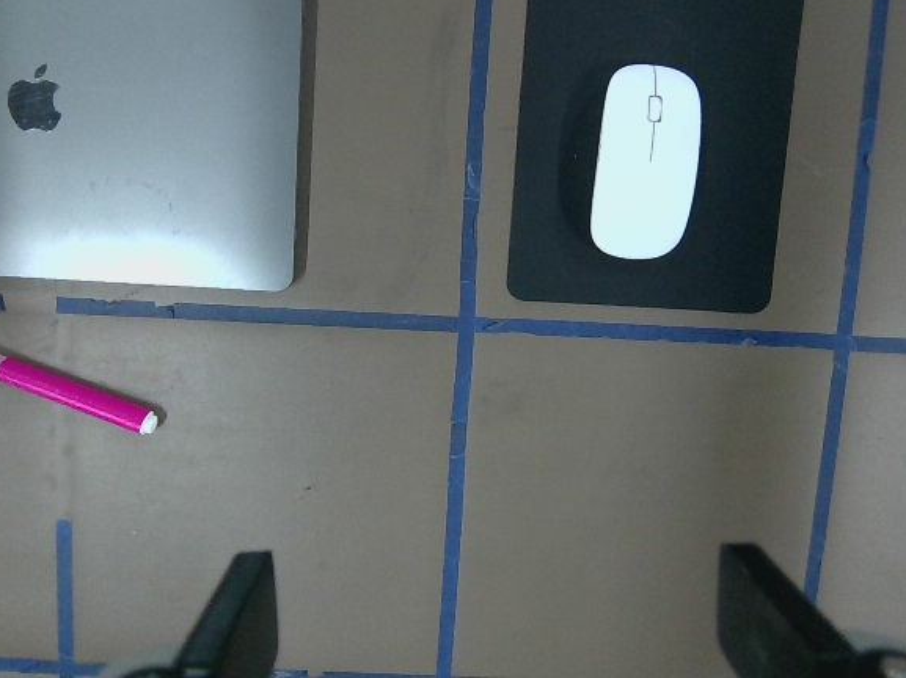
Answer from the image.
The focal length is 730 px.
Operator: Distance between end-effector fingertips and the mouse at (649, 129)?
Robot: The gap between the jaw tips and the mouse at (649, 129) is about 31.9 centimetres.
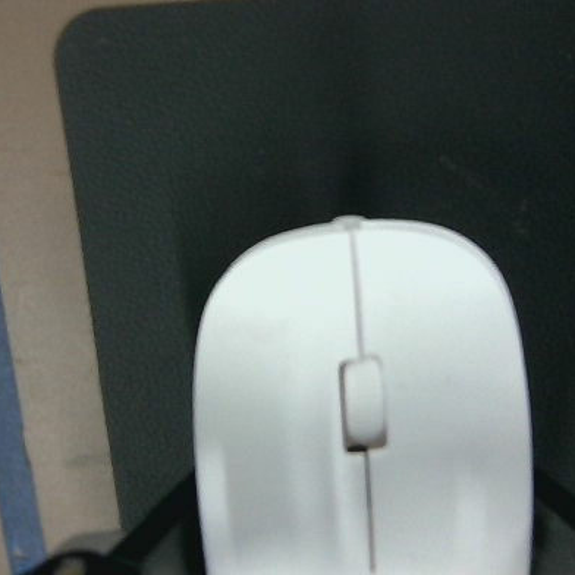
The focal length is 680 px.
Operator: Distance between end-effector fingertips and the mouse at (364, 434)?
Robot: The gap between the jaw tips and the mouse at (364, 434) is about 4.9 centimetres.
